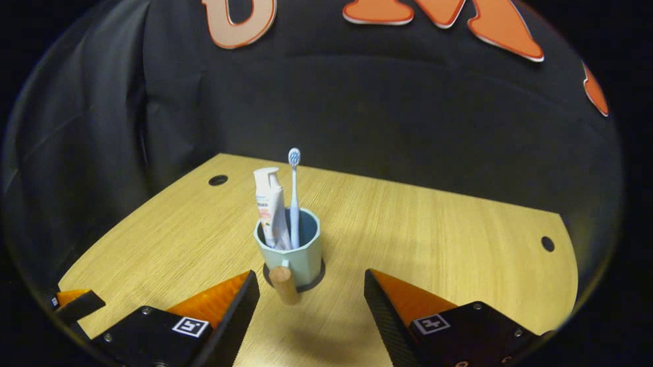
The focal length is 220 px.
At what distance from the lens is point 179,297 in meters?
0.218

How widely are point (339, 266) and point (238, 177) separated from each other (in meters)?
0.372

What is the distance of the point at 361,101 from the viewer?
1.222 ft

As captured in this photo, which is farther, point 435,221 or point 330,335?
point 435,221

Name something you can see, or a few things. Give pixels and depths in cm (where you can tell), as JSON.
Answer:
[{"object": "toothpaste", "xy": [270, 206]}, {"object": "cup", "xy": [293, 252], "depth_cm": 20.2}]

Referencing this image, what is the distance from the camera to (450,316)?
0.066 metres

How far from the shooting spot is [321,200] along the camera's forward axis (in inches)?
17.15

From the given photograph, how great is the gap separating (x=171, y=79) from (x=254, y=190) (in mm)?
497

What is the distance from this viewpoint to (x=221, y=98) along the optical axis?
1.557 feet

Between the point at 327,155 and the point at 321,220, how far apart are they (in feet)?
0.639

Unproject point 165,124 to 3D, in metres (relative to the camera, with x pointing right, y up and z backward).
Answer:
(-0.518, 0.225, -0.510)

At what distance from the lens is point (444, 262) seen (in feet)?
0.931

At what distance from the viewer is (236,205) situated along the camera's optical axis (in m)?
0.418

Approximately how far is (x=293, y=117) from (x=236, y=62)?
22.7 cm

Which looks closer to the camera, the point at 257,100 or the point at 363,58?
the point at 363,58

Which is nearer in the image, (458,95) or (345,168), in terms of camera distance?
(458,95)

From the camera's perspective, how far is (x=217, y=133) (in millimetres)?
553

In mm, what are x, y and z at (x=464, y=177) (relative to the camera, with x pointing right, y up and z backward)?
(305, 16, -390)
